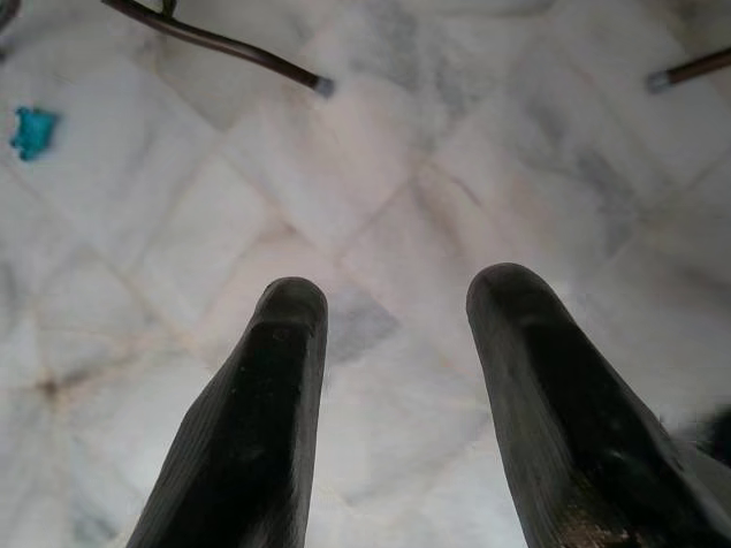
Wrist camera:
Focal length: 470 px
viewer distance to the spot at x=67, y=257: 79.8cm
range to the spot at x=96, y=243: 79.0cm
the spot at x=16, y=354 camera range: 80.4cm
